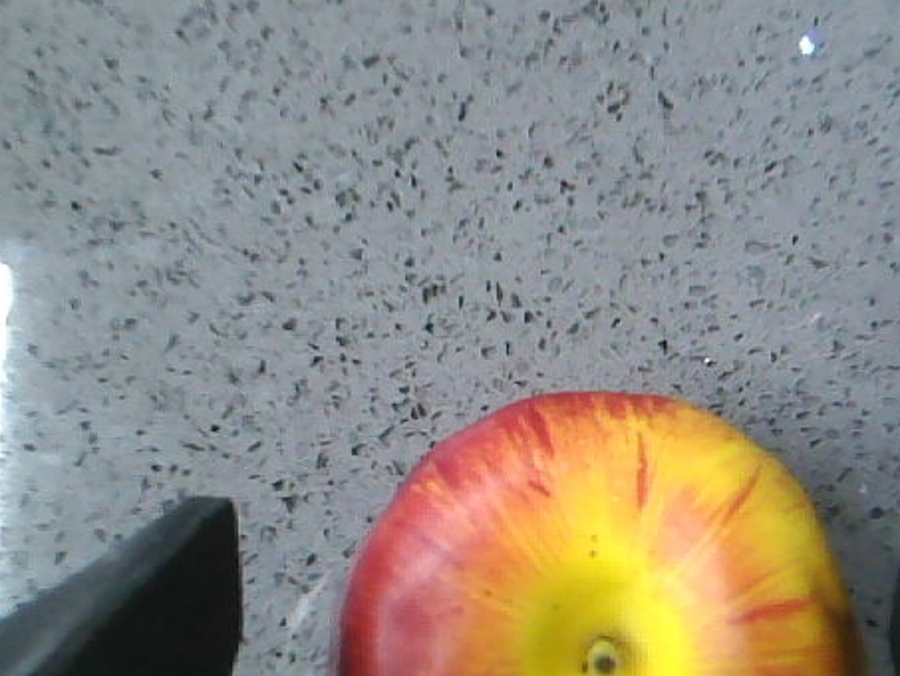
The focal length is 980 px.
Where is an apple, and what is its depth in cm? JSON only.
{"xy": [599, 643], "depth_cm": 11.6}
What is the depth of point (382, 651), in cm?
11.6
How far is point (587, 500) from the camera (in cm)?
11.9
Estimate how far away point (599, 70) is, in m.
0.199
